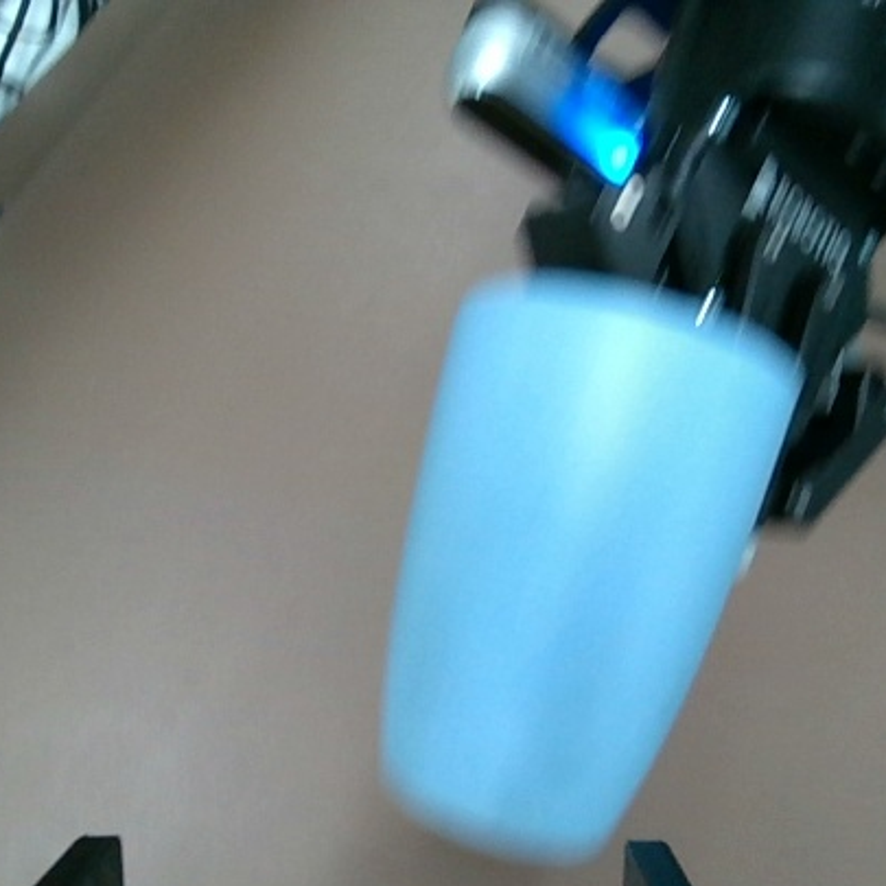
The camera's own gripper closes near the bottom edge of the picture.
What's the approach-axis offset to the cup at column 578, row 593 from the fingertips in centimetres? 2.1 cm.
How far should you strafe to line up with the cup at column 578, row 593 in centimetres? 4.2 cm right.
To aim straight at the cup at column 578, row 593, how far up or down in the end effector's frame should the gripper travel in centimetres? 4.8 cm up.
